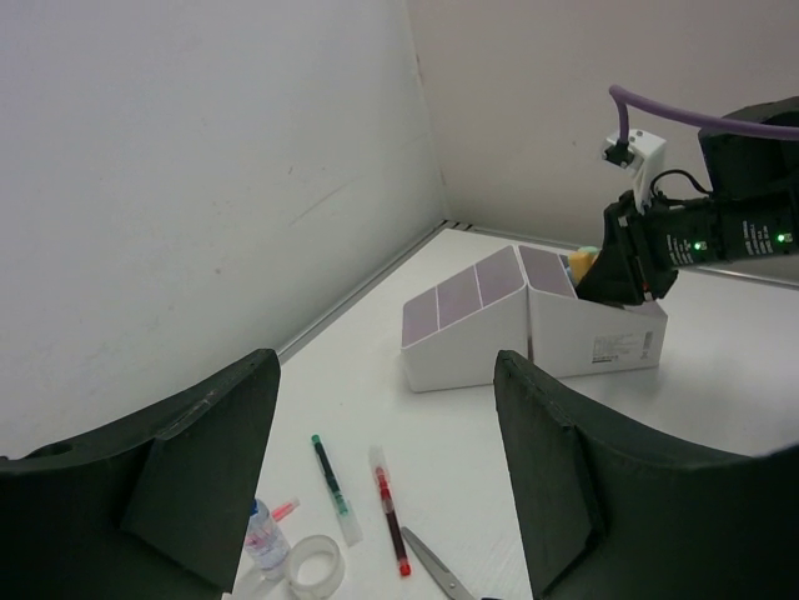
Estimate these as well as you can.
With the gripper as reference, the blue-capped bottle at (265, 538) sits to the left.
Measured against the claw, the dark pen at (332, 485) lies left.
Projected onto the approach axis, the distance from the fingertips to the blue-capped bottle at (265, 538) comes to 0.025m.
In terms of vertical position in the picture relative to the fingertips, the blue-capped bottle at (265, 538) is further down.
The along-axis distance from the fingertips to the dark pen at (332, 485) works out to 0.091m.
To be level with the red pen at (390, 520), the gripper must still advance 0.051m.
